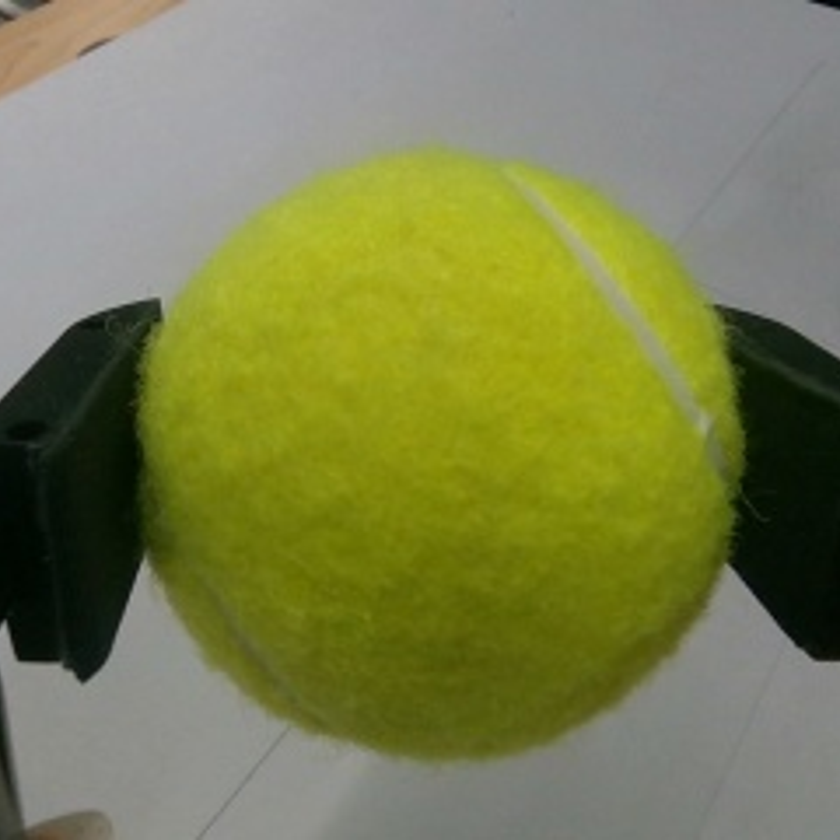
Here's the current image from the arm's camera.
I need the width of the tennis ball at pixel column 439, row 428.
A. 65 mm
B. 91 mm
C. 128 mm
A.
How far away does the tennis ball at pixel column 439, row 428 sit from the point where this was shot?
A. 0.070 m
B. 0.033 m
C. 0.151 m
A.
